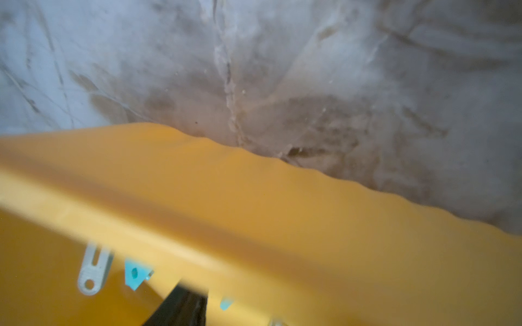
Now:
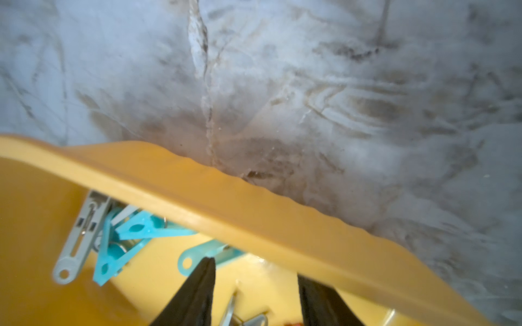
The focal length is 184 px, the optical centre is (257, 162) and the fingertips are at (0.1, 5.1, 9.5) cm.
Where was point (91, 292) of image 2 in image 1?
[128, 295]
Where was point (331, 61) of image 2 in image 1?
out of view
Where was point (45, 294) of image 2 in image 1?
[77, 303]
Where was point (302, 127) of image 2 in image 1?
[373, 67]
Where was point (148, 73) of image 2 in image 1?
[142, 28]
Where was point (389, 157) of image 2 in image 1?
out of view
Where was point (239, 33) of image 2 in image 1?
out of view
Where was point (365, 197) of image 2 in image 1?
[487, 171]
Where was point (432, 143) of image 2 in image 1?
out of view
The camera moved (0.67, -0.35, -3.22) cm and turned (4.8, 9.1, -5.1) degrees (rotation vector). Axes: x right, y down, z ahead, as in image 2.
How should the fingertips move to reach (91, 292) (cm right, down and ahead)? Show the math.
Match in image 1: (128, 295)
Lens distortion: small
With the camera's turn undone = (128, 295) rotated by (-4.8, -9.1, 5.1) degrees = (50, 327)
Disparity in x = 50 − 91 = -41 px
Pixels from centre = 50 − 257 = -207 px
Depth = (focal length × move right − pixels from centre × move ahead) / disparity = (184 × 0.67 − (-207) × (-3.22)) / (-41) = (123.28 − 666.54) / (-41) = -543.26 / (-41) = 13.3 cm
Right of the camera ≈ -12.1 cm
Down from the camera ≈ 8.9 cm
From the fingertips = (right, down, depth) − fingertips = (-12.1, 8.9, 13.3) − (0.1, 5.1, 9.5) = (-12.2, 3.8, 3.8) cm
Between the fingers? no
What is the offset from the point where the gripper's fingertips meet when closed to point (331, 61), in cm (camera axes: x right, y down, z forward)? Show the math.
Match in image 1: out of view, so can't triangulate
Depth ≈ 9.7 cm
Right of the camera ≈ 4.0 cm
Down from the camera ≈ -5.0 cm
From the fingertips = (right, down, depth) − fingertips = (4.0, -5.0, 9.7) − (0.1, 5.1, 9.5) = (3.9, -10.1, 0.2) cm
Between the fingers? no
